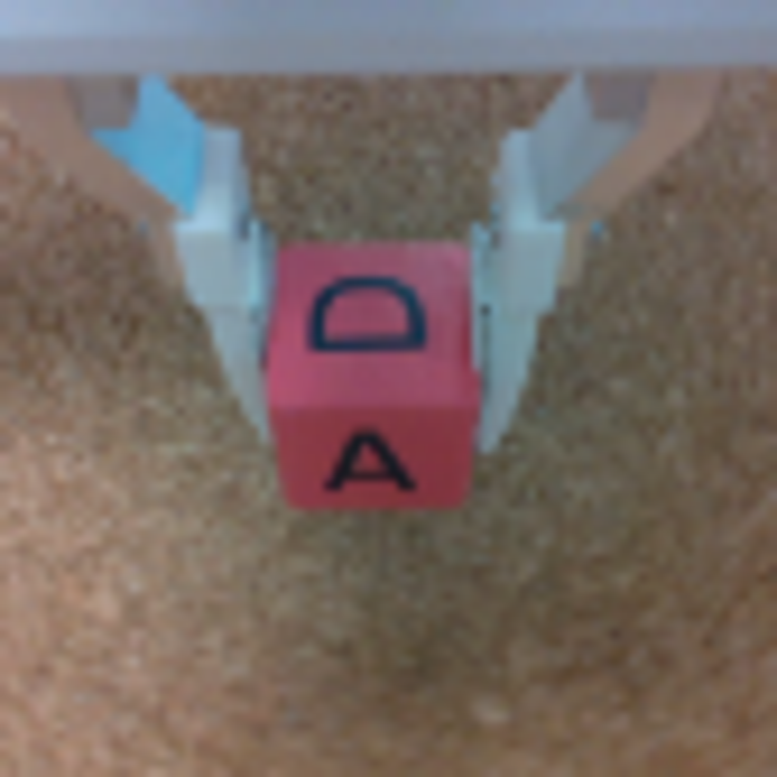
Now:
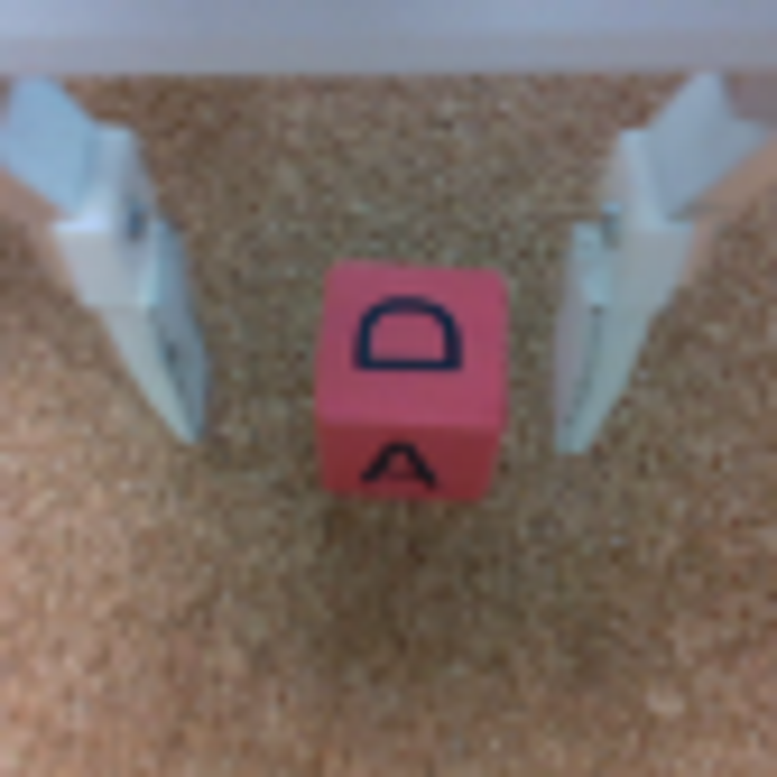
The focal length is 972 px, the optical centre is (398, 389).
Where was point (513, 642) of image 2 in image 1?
[364, 639]
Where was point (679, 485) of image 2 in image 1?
[552, 518]
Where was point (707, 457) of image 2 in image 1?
[584, 496]
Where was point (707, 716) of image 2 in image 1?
[529, 733]
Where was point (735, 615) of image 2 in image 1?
[576, 645]
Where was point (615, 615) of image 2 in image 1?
[464, 628]
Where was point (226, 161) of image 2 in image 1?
hidden
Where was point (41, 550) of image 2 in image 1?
out of view
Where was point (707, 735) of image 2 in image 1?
[525, 750]
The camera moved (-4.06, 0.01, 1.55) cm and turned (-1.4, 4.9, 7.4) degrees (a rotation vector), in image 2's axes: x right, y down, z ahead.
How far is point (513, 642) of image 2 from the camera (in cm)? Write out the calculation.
In image 1: (364, 639)
Lens distortion: small
Without the rotation = (364, 639) rotated by (1.4, -4.9, -7.4) degrees = (312, 623)
Shift in x = 312 - 513 = -201 px
Pixels from centre = 312 - 398 = -86 px
Depth = (focal length * move right - pixels from centre * move ahead) / shift = (972 * (-4.06) - (-86) * 1.55) / (-201) = (-3946.32 - (-133.3)) / (-201) = -3813.02 / (-201) = 19.0 cm
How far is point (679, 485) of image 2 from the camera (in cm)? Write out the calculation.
In image 1: (552, 518)
Lens distortion: small
Without the rotation = (552, 518) rotated by (1.4, -4.9, -7.4) degrees = (481, 477)
Shift in x = 481 - 679 = -198 px
Pixels from centre = 481 - 398 = 83 px
Depth = (focal length * move right - pixels from centre * move ahead) / shift = (972 * (-4.06) - 83 * 1.55) / (-198) = (-3946.32 - 128.65) / (-198) = -4074.97 / (-198) = 20.6 cm
